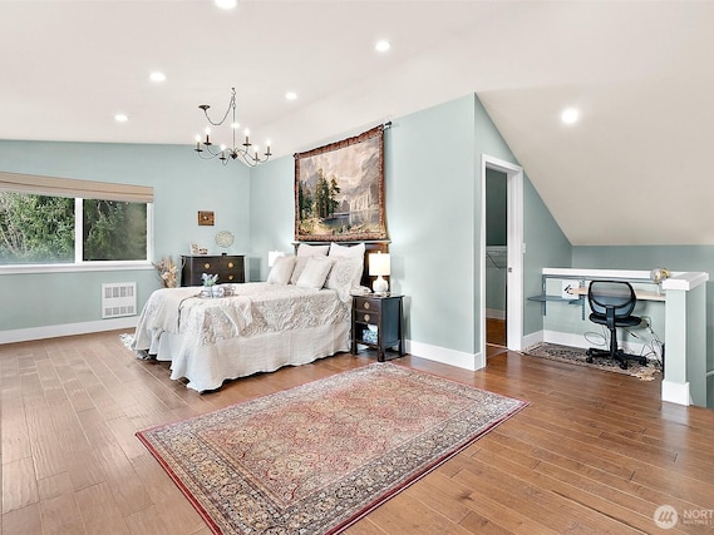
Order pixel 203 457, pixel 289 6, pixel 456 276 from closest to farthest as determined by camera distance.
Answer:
pixel 203 457 < pixel 289 6 < pixel 456 276

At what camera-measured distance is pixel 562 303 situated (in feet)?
15.7

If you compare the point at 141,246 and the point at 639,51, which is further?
the point at 141,246

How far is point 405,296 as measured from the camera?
4427 mm

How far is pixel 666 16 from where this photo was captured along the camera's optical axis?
8.36 ft

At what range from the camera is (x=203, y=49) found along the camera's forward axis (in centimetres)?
313

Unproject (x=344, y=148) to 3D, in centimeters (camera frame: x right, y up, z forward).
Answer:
(-16, 155, 512)

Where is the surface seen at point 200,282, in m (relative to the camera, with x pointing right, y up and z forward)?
(-2.44, -0.23, 6.18)

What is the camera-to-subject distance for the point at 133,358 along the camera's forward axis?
4312 mm

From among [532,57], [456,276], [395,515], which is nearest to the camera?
[395,515]

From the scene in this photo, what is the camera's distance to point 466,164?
3.81m

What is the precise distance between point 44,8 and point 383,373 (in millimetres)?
3556

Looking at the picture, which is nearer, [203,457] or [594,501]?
[594,501]

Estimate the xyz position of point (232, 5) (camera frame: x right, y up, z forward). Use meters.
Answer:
(-0.81, 1.71, 2.58)

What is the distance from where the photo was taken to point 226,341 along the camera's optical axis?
353 centimetres

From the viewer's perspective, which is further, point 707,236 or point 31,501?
point 707,236

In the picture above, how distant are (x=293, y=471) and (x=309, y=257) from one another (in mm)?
3263

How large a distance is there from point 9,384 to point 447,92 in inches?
189

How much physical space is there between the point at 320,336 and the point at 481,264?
184 cm

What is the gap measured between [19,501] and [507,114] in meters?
4.52

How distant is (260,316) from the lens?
3836 mm

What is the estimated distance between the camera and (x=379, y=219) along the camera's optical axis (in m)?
4.65

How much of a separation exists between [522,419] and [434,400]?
25.0 inches
